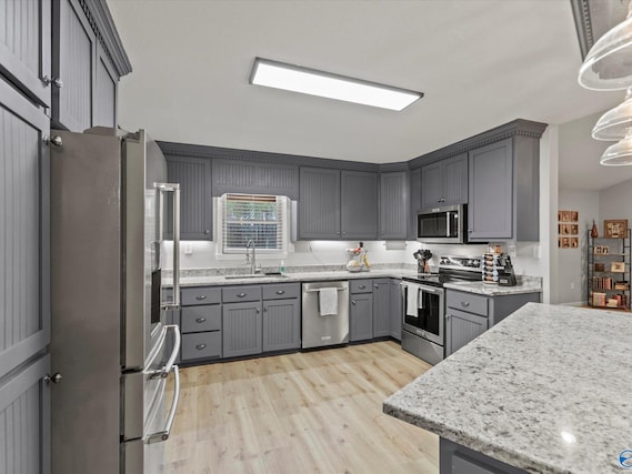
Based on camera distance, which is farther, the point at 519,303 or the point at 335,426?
the point at 519,303

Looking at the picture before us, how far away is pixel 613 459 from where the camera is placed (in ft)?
1.86

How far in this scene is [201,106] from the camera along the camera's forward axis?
2739 mm

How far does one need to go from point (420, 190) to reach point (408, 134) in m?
1.18

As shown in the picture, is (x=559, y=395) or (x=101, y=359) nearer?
(x=559, y=395)

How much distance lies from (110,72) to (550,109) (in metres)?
3.22

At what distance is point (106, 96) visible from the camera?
179 centimetres

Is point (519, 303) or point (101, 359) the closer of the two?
point (101, 359)

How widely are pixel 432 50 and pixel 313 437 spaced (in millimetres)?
2586

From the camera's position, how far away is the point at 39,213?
1090 millimetres

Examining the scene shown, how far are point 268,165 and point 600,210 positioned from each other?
7580 mm

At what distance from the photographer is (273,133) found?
11.3 feet

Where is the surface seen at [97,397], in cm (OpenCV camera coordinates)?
(-78, 58, 121)

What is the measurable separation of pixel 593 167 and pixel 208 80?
6566 mm

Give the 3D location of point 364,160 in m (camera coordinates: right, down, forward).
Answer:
(0.70, -1.08, 4.57)

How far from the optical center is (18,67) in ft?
3.09

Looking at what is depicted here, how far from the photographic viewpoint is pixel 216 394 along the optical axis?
2.93 metres

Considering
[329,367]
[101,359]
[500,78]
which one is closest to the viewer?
[101,359]

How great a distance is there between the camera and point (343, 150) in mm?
4055

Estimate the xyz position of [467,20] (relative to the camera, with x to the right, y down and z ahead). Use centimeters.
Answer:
(75, -107, 158)

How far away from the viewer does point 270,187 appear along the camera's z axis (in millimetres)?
4287

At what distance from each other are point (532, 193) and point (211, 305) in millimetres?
3488

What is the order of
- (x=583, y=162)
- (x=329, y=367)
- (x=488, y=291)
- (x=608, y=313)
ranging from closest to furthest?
1. (x=608, y=313)
2. (x=488, y=291)
3. (x=329, y=367)
4. (x=583, y=162)
